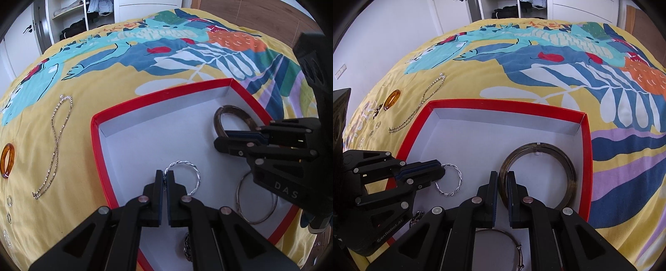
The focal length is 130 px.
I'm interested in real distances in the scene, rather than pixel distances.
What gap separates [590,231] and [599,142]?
116mm

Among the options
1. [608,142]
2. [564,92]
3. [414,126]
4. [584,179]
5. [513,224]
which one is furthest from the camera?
[564,92]

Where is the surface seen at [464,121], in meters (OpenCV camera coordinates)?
(-0.051, -0.028, 0.166)

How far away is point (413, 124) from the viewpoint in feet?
0.462

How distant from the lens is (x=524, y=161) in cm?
13.0

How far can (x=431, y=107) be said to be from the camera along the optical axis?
16.1 centimetres

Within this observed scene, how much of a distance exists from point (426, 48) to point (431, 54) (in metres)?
0.289

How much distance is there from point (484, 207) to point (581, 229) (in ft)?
0.203

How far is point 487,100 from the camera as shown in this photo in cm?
13.2

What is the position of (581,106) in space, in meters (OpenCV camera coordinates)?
(0.109, -0.050, 0.149)

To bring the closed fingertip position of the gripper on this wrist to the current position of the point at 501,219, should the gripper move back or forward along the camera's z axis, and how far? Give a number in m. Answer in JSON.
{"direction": "back", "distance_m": 0.023}

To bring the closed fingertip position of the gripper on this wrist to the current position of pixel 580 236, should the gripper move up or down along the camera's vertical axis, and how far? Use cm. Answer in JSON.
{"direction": "down", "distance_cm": 1.7}

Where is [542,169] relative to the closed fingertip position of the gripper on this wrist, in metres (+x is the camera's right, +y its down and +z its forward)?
(0.039, -0.009, -0.006)

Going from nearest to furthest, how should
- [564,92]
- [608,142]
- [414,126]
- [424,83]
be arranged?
[608,142]
[414,126]
[564,92]
[424,83]

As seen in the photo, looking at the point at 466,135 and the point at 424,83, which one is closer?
the point at 466,135

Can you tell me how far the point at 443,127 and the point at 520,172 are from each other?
12.3 cm

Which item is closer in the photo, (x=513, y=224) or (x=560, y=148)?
(x=513, y=224)

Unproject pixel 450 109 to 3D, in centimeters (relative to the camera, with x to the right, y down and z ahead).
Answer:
(-6.8, -4.4, 15.6)

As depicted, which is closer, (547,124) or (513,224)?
(513,224)

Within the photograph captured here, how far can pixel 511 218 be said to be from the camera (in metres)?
0.069

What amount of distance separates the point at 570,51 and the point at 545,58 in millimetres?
106

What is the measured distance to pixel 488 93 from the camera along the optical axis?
183 mm

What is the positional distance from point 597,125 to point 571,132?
1.90 inches

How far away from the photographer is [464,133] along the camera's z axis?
15.8 centimetres

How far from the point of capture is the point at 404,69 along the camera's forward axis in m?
0.377

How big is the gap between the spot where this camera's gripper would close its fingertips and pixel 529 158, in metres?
0.034

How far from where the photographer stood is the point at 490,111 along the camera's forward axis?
143 mm
